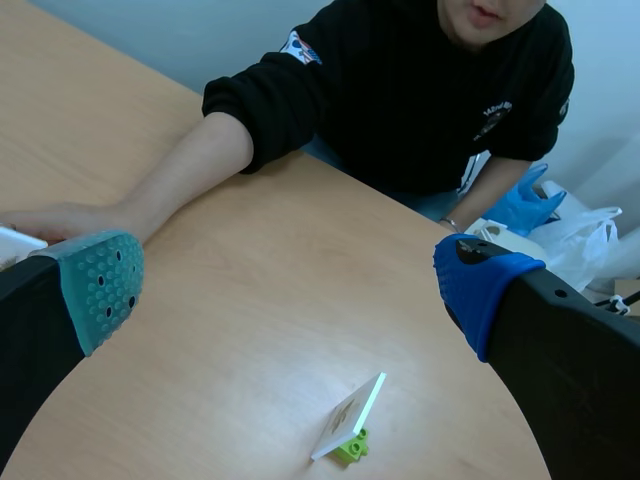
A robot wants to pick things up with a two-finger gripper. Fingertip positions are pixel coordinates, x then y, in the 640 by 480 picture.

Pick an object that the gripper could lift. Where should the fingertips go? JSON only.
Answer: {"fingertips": [[343, 396], [369, 422]]}

